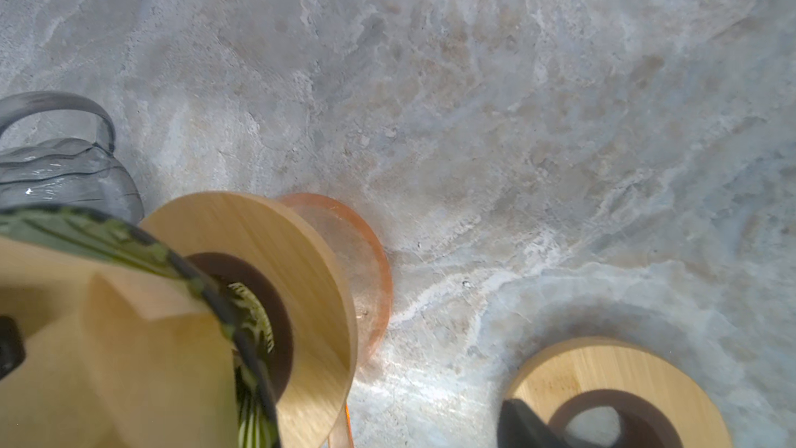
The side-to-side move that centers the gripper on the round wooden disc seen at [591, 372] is 109 millimeters right.
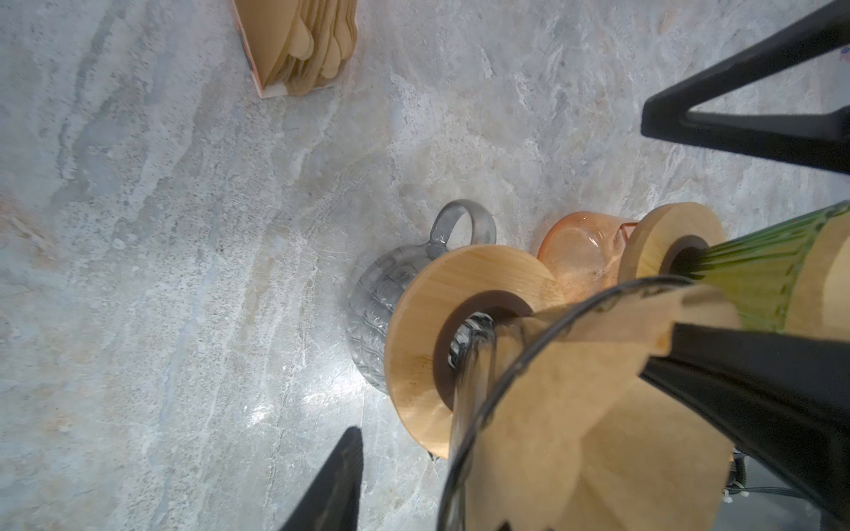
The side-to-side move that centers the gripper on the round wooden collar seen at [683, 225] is 176 millimeters right.
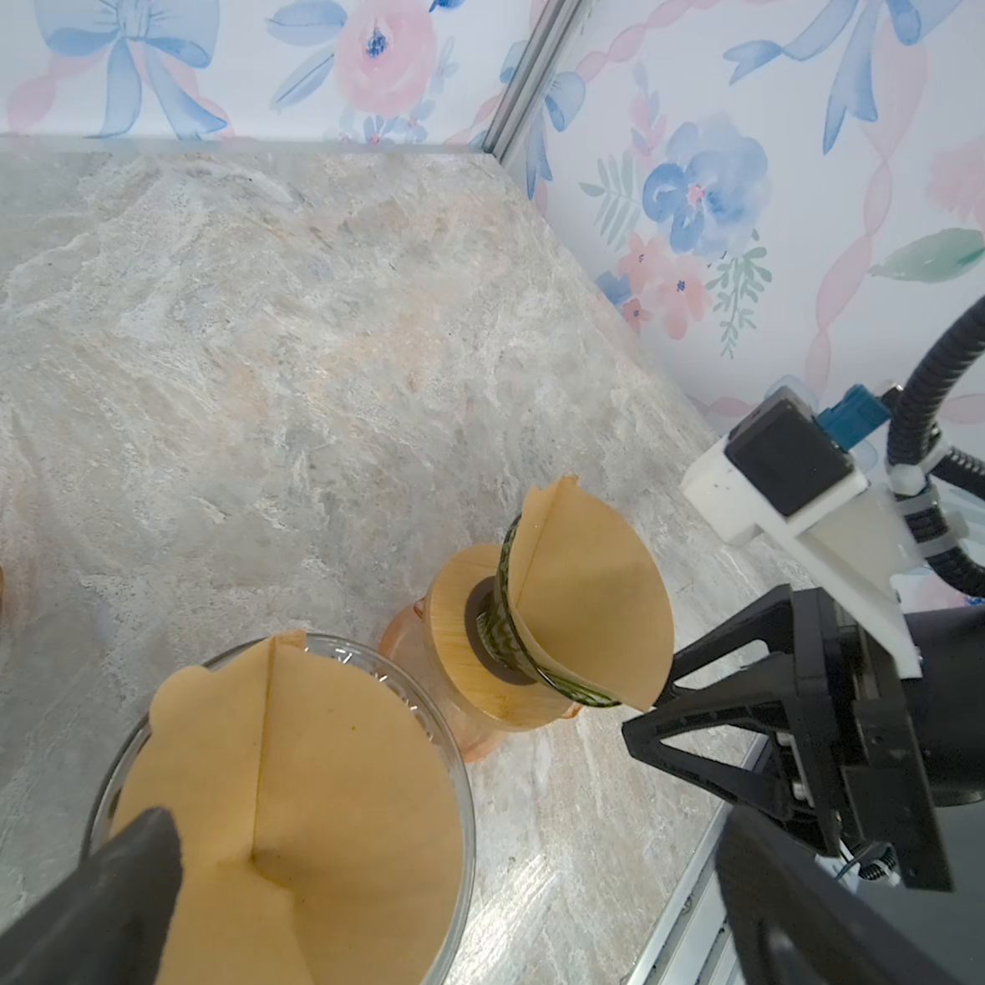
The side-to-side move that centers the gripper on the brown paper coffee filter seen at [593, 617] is 70 millimeters right.
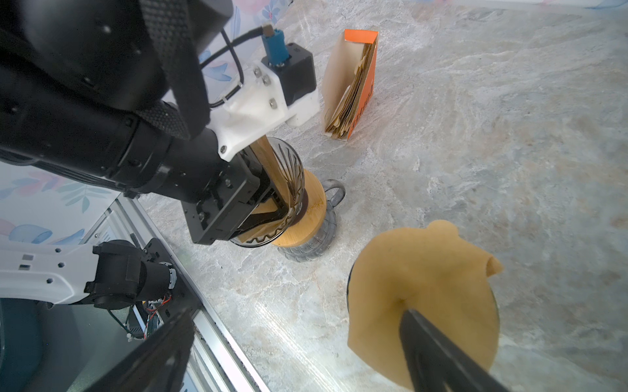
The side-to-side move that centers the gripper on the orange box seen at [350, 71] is 97 millimeters right.
